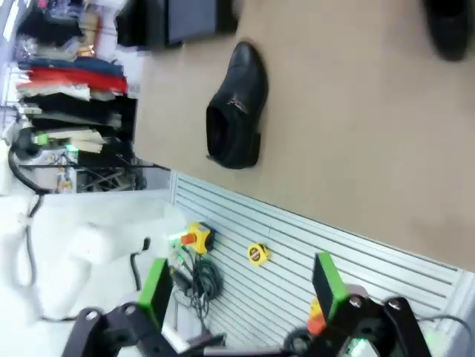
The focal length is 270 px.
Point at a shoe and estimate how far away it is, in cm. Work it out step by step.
Location: (234, 108)
Edge pixels: (210, 101), (262, 108)
Apparent size = sqrt((262 - 210)^2 + (108 - 101)^2) = 52 px
Real size: about 10.4 cm
Distance = focal length * real size / apparent size = 270 * 10.4 / 52 = 54.0 cm
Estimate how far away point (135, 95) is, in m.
1.843
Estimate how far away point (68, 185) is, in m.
2.759
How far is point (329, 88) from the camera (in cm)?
42.9
